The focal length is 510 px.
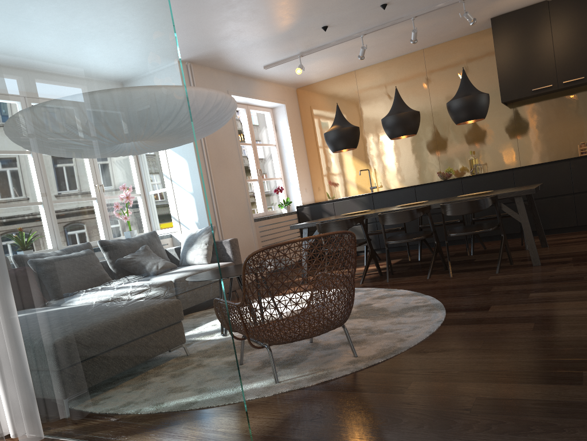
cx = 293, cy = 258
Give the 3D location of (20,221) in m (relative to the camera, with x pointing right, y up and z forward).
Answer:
(-1.20, 0.16, 2.23)

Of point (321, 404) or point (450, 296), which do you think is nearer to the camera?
point (321, 404)

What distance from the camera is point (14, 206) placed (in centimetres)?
223

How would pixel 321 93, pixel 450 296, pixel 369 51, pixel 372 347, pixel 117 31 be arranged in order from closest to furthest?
pixel 117 31 → pixel 372 347 → pixel 450 296 → pixel 369 51 → pixel 321 93

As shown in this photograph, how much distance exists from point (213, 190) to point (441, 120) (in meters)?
3.50

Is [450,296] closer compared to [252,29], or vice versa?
[450,296]

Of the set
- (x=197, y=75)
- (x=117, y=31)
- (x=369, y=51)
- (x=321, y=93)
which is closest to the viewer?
(x=117, y=31)

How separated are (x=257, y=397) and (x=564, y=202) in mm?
5224

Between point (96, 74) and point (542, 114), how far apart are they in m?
6.40

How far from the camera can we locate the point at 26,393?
221cm

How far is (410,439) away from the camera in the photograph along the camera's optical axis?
1.78 metres

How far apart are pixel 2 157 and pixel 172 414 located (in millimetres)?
1340

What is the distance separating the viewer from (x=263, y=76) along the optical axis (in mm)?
7280

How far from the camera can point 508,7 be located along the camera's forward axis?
20.0 ft

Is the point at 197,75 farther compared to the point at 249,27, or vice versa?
the point at 197,75

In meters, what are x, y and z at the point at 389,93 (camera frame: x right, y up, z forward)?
(1.45, 2.48, 7.63)

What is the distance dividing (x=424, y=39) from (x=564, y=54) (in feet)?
5.74

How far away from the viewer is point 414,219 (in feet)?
15.5

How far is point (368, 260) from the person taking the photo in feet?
17.2

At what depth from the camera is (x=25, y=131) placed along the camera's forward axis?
210 cm

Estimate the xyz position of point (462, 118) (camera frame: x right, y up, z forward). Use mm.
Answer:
(1661, 1376, 4988)

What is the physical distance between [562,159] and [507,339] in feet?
14.1

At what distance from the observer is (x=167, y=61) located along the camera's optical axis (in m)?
1.68
